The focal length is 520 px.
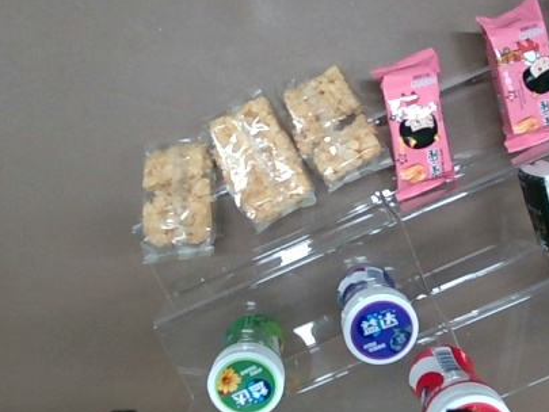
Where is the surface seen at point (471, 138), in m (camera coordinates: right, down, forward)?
(0.196, -0.067, 0.508)

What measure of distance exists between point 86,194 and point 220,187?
0.446ft

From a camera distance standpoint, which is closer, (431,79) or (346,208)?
(431,79)

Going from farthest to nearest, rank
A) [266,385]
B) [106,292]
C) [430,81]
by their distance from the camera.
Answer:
[106,292] > [430,81] > [266,385]

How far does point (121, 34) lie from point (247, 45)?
118 millimetres

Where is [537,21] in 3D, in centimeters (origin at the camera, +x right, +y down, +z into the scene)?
(22.4, -15.8, 43.1)

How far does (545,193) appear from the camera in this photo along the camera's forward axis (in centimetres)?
37.2

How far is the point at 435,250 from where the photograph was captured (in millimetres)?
527

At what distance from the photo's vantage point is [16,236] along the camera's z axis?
1.799ft

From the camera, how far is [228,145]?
1.634 feet

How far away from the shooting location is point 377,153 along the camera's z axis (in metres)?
0.46

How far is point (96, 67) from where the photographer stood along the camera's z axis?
0.52m

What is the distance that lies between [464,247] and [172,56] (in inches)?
13.62

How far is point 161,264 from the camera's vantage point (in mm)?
542

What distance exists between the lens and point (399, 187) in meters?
0.46

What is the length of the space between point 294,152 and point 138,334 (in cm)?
25.4

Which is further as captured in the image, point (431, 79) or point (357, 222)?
point (357, 222)

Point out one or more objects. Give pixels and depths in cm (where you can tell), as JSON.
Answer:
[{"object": "green gum", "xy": [246, 372], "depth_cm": 37.4}, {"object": "red bottle", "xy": [466, 404]}]
